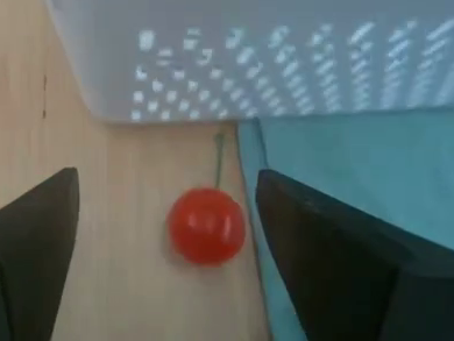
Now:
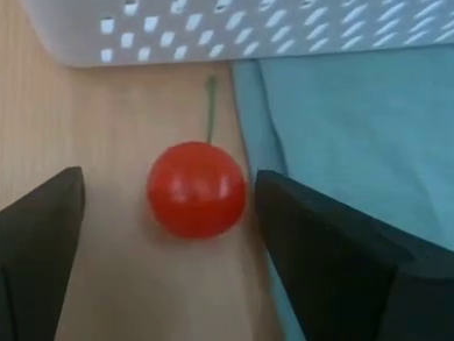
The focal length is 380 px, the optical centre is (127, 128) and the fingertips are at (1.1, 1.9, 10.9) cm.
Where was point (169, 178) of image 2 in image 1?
[185, 216]
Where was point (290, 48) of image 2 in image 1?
[284, 113]
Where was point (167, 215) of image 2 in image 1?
[182, 246]
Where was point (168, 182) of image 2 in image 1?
[184, 219]
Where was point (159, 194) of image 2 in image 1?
[177, 227]
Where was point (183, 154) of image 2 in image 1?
[196, 197]
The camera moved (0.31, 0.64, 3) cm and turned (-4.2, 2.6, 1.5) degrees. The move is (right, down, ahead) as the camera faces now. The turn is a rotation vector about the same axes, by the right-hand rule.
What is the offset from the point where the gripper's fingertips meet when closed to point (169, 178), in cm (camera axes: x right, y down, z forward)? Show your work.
Same point in image 1: (185, 216)
Lens distortion: small
With the camera's turn undone = (185, 216) rotated by (4.2, -2.6, -1.5) degrees = (169, 185)
Shift in y = 185 - 178 = 7 px, too small to triangulate
Depth by eye: about 9.8 cm
Right of the camera = (x - centre x) * depth / focal length = (169 - 127) * 9.8 / 380 = 1.1 cm
Down from the camera = (y - centre y) * depth / focal length = (178 - 128) * 9.8 / 380 = 1.3 cm
From the fingertips = (right, down, depth) - fingertips = (1.1, 1.3, 9.8) - (1.1, 1.9, 10.9) = (0.0, -0.6, -1.1) cm
Is that point where the fingertips would close? yes
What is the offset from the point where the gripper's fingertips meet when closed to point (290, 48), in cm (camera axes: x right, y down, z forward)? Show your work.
Same point in image 1: (284, 113)
Lens distortion: small
With the camera's turn undone = (284, 113) rotated by (4.2, -2.6, -1.5) degrees = (264, 82)
Shift in y = 82 - 48 = 34 px
Pixels from centre = 82 - 128 = -46 px
Depth = (focal length * move down - pixels from centre * move ahead) / shift = (380 * 0.64 - (-46) * 3) / 34 = (243.2 - (-138)) / 34 = 381.2 / 34 = 11.2 cm
Right of the camera = (x - centre x) * depth / focal length = (290 - 127) * 11.2 / 380 = 4.8 cm
Down from the camera = (y - centre y) * depth / focal length = (48 - 128) * 11.2 / 380 = -2.4 cm
From the fingertips = (right, down, depth) - fingertips = (4.8, -2.4, 11.2) - (1.1, 1.9, 10.9) = (3.7, -4.3, 0.3) cm
Is that point where the fingertips would close? no
